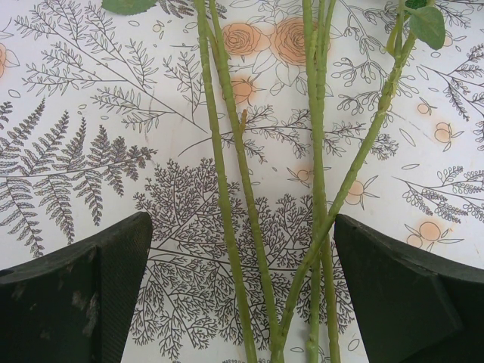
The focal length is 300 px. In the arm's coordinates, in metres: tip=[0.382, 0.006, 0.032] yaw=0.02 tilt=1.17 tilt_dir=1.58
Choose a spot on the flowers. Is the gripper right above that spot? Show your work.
Flowers: at (317, 151)
Spot straight below the gripper: (241, 225)
Offset right in the image ≈ 0.045 m
Offset up in the image ≈ 0.043 m
Image right, in the arm's axes = (cos(yaw), sin(yaw)) = (cos(0.02), sin(0.02)) = (1.000, 0.020)
Image up, in the arm's axes = (-sin(yaw), cos(yaw)) = (-0.020, 1.000)
Move = offset right × image right + offset up × image up = 0.045 × (1.000, 0.020) + 0.043 × (-0.020, 1.000) = (0.044, 0.044) m
Goal = tip + move = (0.382, 0.006) + (0.044, 0.044) = (0.426, 0.050) m
Length of the move = √(0.044² + 0.044²) = 0.062 m
Lined up (within 0.02 m)? 0.062 ≥ 0.02, so no
